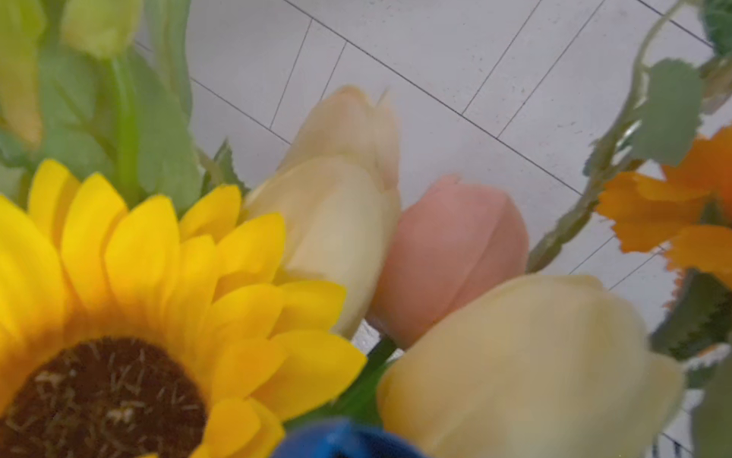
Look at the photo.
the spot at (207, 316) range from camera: 0.080 meters
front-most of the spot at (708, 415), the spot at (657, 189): The spot at (708, 415)
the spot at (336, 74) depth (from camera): 0.472 meters
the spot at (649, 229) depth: 0.122 meters
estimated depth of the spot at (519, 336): 0.080 meters
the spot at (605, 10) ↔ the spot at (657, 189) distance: 0.319 meters
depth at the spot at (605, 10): 0.392 meters
